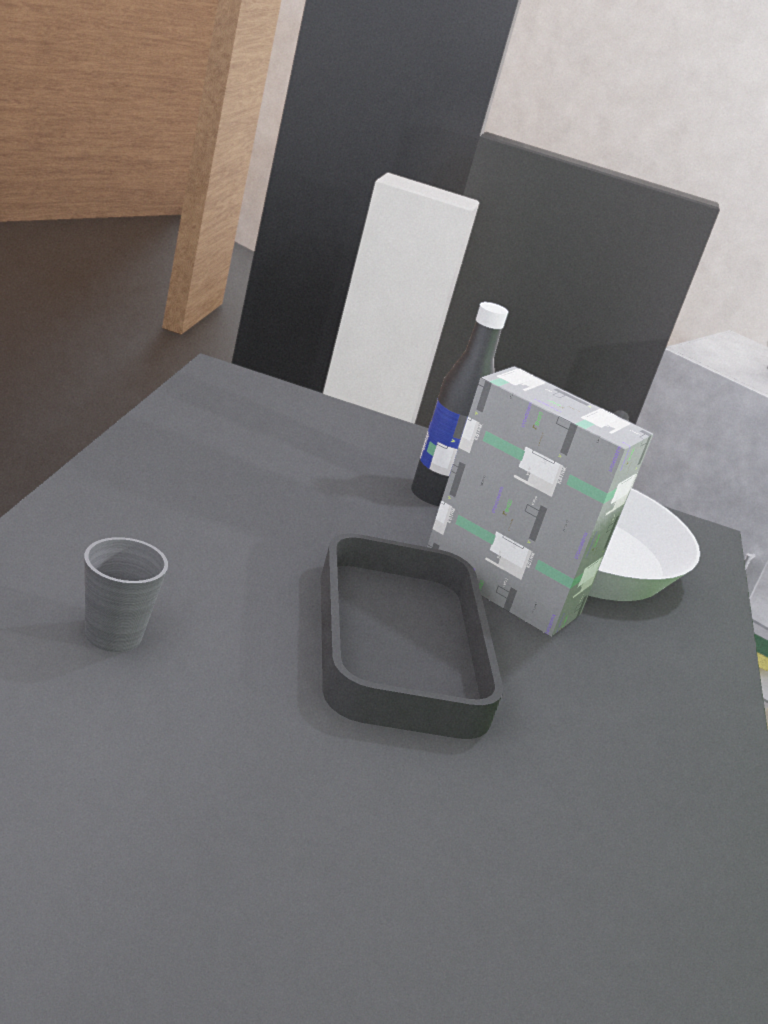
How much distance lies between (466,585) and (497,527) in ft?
0.212

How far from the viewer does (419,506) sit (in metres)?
1.295

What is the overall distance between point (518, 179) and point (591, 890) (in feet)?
6.337

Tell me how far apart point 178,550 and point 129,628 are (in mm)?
177

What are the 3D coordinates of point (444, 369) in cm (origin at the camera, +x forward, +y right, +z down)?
(270.1, 14.3, -33.6)

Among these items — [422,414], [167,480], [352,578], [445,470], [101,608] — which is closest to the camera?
[101,608]

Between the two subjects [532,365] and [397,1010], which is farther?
[532,365]

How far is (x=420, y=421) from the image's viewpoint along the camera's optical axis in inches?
109.03

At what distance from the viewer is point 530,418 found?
1.073 meters

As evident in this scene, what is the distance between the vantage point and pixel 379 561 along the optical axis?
1.138 metres

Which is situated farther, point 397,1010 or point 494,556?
point 494,556

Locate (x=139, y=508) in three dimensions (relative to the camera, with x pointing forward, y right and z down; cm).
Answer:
(113.8, -24.3, -0.3)

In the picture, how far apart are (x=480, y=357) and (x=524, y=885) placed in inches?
23.63

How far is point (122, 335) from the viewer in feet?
11.766

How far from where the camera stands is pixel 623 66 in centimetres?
353.6

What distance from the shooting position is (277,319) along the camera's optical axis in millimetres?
2981

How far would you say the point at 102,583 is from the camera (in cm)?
89.3
